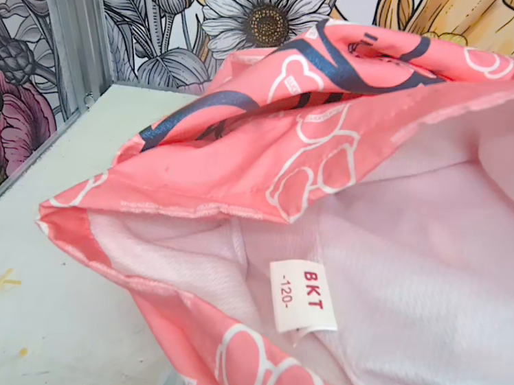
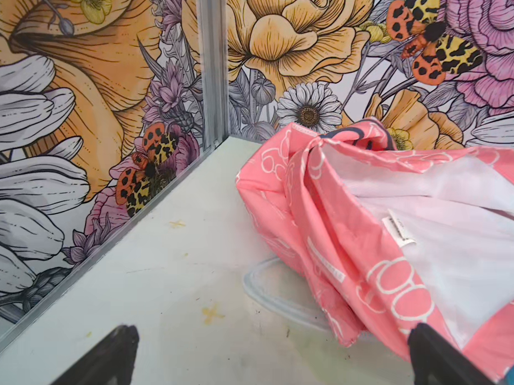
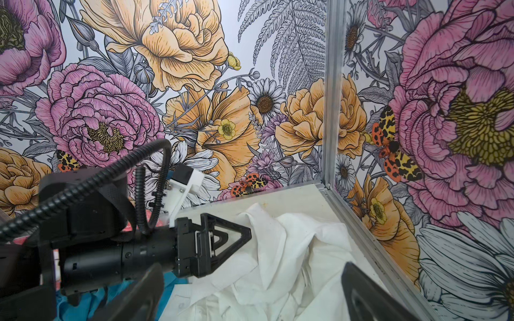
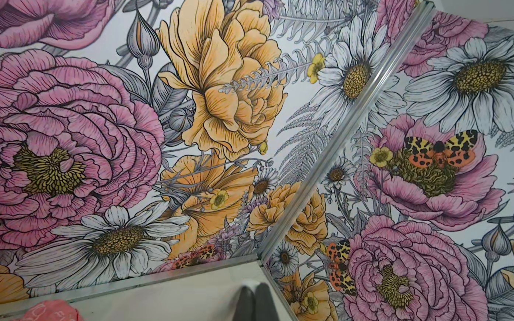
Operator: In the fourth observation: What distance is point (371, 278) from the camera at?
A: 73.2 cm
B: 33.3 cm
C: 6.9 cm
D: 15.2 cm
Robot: A
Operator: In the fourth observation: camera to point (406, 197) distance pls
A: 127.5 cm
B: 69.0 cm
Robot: B
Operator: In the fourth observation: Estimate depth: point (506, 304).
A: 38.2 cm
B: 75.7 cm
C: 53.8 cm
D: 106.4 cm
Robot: C
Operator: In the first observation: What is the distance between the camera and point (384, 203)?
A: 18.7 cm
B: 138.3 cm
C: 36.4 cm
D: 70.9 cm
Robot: A
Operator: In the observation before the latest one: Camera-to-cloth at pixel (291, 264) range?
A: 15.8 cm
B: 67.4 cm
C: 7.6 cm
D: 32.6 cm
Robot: D
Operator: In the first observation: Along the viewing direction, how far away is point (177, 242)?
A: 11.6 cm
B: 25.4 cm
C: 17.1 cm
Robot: C
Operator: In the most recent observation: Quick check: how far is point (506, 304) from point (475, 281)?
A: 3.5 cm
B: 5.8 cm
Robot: B
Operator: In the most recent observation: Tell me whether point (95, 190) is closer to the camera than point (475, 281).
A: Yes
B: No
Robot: A
